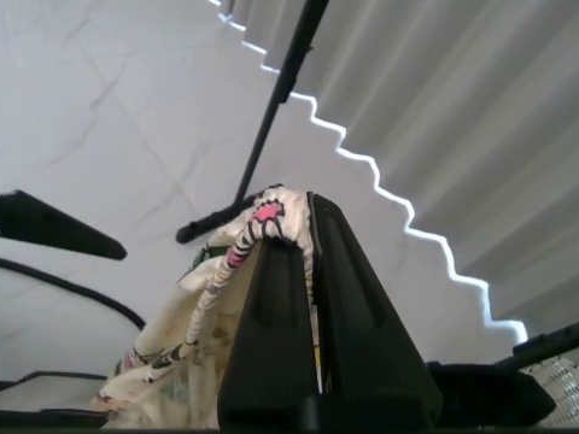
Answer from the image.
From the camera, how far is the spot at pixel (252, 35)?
67.6 inches.
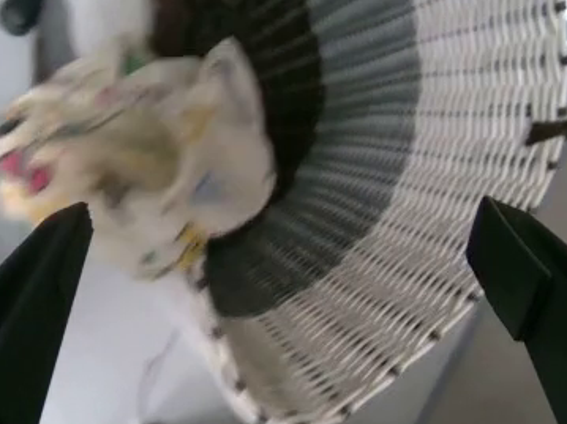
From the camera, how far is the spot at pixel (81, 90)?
7.5 inches.
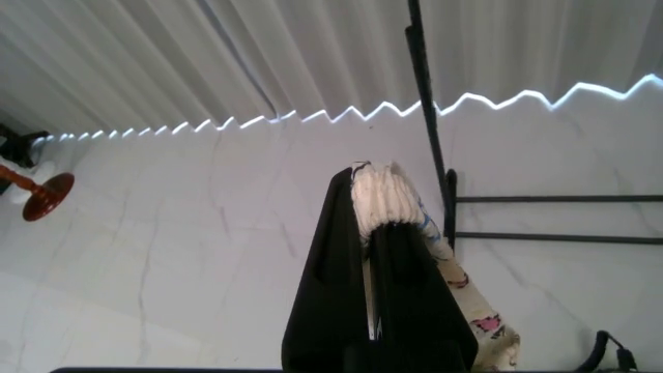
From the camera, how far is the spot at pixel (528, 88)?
53.1 inches.
